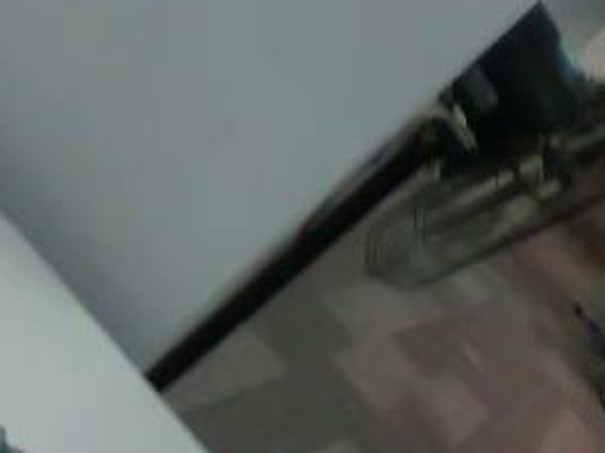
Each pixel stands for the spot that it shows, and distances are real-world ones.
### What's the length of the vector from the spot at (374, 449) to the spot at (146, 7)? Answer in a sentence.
The 3D distance between the spot at (374, 449) and the spot at (146, 7) comes to 2.55 metres.

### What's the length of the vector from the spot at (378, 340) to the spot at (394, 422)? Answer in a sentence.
The 3D distance between the spot at (378, 340) and the spot at (394, 422) comes to 0.51 metres.

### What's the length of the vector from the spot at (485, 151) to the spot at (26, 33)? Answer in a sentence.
The 3D distance between the spot at (485, 151) and the spot at (26, 33) comes to 0.80 metres.

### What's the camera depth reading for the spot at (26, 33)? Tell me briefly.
The spot at (26, 33) is at a depth of 0.87 metres.

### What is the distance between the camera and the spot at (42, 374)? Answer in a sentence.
The estimated depth of the spot at (42, 374) from the camera is 0.72 metres.

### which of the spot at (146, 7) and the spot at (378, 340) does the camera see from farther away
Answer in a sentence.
Between the spot at (146, 7) and the spot at (378, 340), the object deeper in the scene is the spot at (378, 340).

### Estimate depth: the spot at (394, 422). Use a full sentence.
The camera's distance to the spot at (394, 422) comes out to 3.58 metres.

